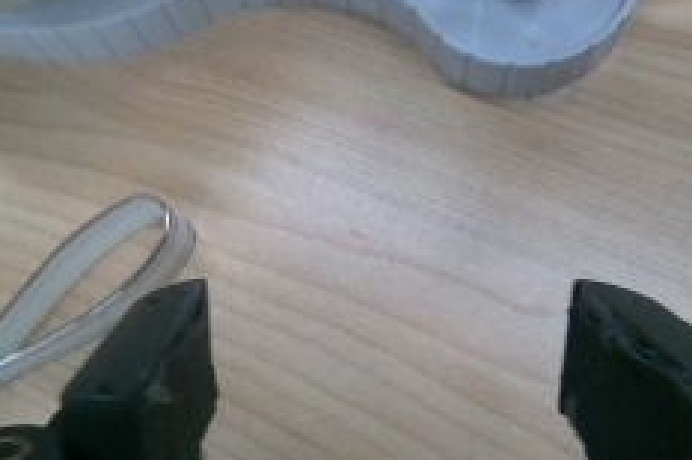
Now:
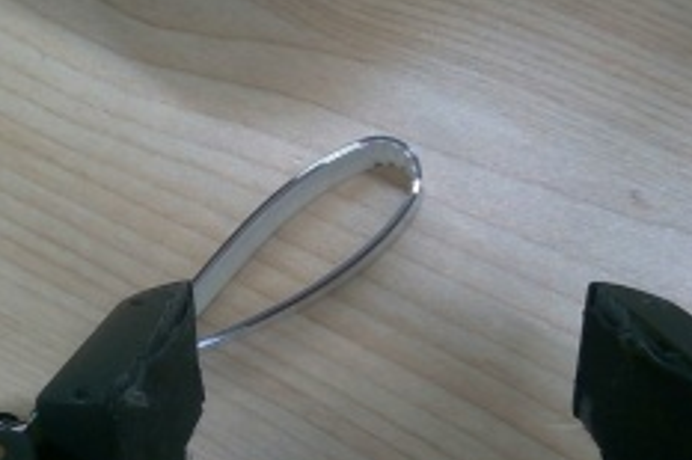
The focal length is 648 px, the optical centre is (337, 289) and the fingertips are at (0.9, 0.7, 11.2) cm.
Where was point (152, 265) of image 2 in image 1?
out of view
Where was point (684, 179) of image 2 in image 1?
[390, 219]
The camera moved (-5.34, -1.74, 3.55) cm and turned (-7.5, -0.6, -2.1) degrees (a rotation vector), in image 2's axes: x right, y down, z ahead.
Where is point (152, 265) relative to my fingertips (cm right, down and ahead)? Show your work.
In image 1: out of view, so can't triangulate
Depth by eye ≈ 14.3 cm
Right of the camera = (x - centre x) · depth / focal length = (152 - 337) · 14.3 / 648 = -4.1 cm
Down from the camera = (y - centre y) · depth / focal length = (265 - 289) · 14.3 / 648 = -0.5 cm
From the fingertips = (right, down, depth) - fingertips = (-4.1, -0.5, 14.3) - (0.9, 0.7, 11.2) = (-5.0, -1.2, 3.1) cm
Between the fingers? no
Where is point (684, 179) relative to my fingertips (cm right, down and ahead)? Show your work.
In image 1: (390, 219)
Lens distortion: small
With the camera's turn undone = (390, 219) rotated by (7.5, 0.6, 2.1) degrees = (402, 134)
Parallax in x = 402 - 684 = -282 px
Pixels from centre = 402 - 337 = 65 px
Depth = (focal length · move right - pixels from centre · move ahead) / parallax = (648 · (-5.34) - 65 · 3.55) / (-282) = (-3460.32 - 230.75) / (-282) = -3691.07 / (-282) = 13.1 cm
Right of the camera = (x - centre x) · depth / focal length = (684 - 337) · 13.1 / 648 = 7.0 cm
Down from the camera = (y - centre y) · depth / focal length = (179 - 289) · 13.1 / 648 = -2.2 cm
From the fingertips = (right, down, depth) - fingertips = (7.0, -2.2, 13.1) - (0.9, 0.7, 11.2) = (6.1, -2.9, 1.9) cm
Between the fingers? no
